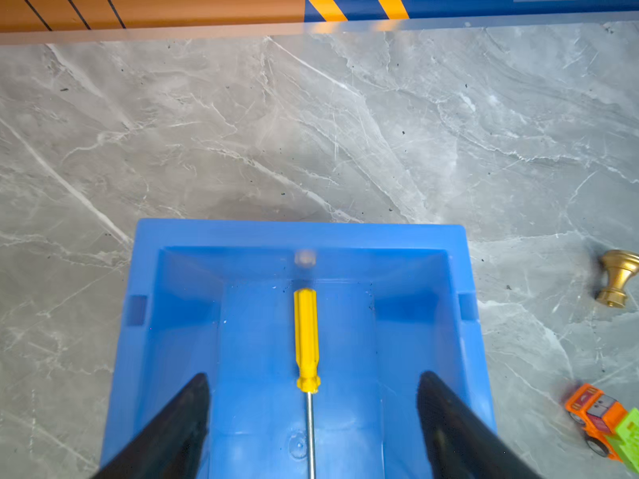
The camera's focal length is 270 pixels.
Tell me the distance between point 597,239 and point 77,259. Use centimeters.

Approximately 48.1 cm.

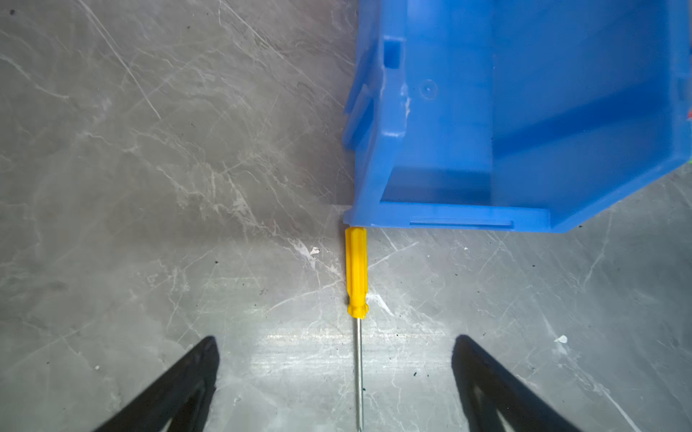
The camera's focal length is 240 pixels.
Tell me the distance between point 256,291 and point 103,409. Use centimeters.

Approximately 13.7 cm.

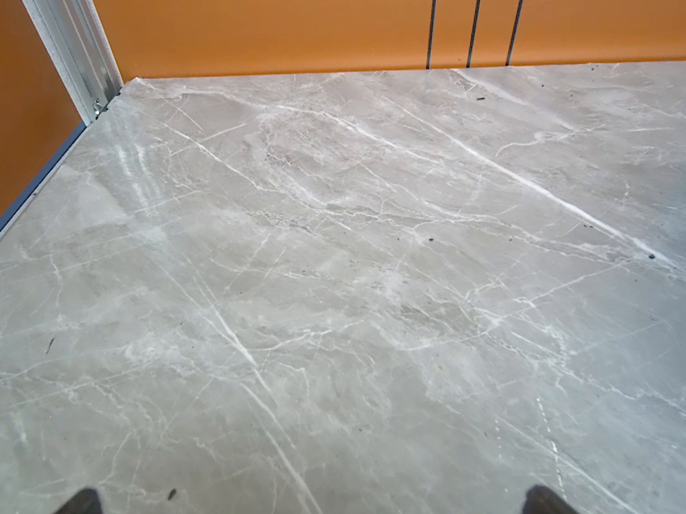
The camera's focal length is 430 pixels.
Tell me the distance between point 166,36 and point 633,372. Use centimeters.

Approximately 45.9 cm.

